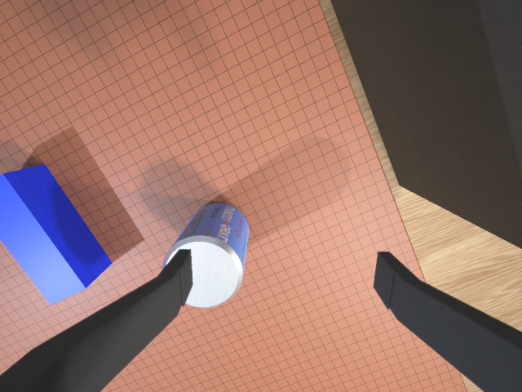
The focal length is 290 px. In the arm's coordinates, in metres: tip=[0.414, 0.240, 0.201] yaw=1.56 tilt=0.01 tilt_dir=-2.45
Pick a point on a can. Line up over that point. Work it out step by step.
Can: pixel (214, 253)
Spot straight below the gripper: (272, 174)
Gap right in the image ≈ -0.053 m
Gap up in the image ≈ -0.051 m
Image right, in the arm's axes = (cos(yaw), sin(yaw)) = (cos(1.56), sin(1.56)) = (0.011, 1.000)
Image up, in the arm's axes = (-sin(yaw), cos(yaw)) = (-1.000, 0.011)
Move = gap right × image right + gap up × image up = -0.053 × (0.011, 1.000) + (-0.051) × (-1.000, 0.011) = (0.050, -0.054) m
Target = tip + move = (0.414, 0.240) + (0.050, -0.054) = (0.464, 0.186) m
Length of the move = √(0.050² + (-0.054)²) = 0.074 m
Lined up to begin with (within 0.02 m)? 0.074 ≥ 0.02, so no
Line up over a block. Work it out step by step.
Block: pixel (47, 233)
Spot straight below the gripper: (272, 174)
Gap right in the image ≈ -0.240 m
Gap up in the image ≈ -0.058 m
Image right, in the arm's axes = (cos(yaw), sin(yaw)) = (cos(1.56), sin(1.56)) = (0.011, 1.000)
Image up, in the arm's axes = (-sin(yaw), cos(yaw)) = (-1.000, 0.011)
Move = gap right × image right + gap up × image up = -0.240 × (0.011, 1.000) + (-0.058) × (-1.000, 0.011) = (0.055, -0.241) m
Target = tip + move = (0.414, 0.240) + (0.055, -0.241) = (0.469, -0.001) m
Length of the move = √(0.055² + (-0.241)²) = 0.247 m
Lined up to begin with (within 0.02 m)? 0.247 ≥ 0.02, so no
